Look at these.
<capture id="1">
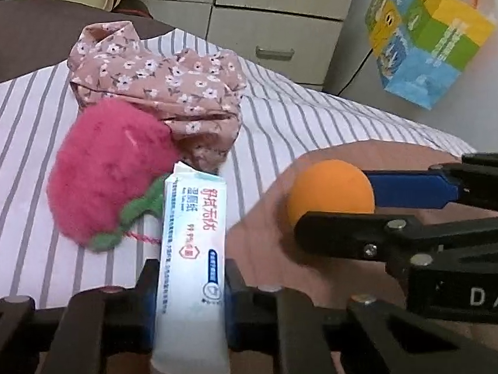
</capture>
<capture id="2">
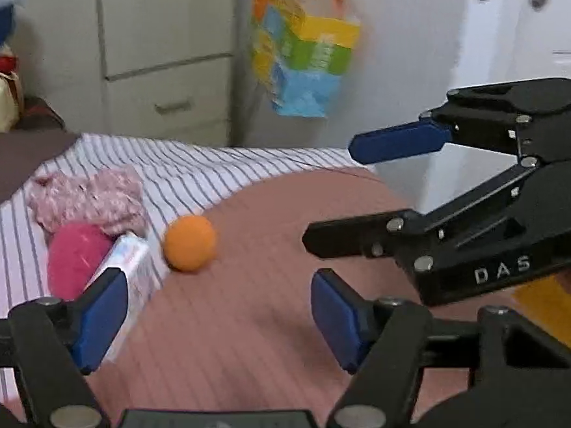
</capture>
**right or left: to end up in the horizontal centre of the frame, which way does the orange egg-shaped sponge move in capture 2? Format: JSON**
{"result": "right"}

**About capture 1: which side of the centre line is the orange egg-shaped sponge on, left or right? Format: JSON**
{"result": "right"}

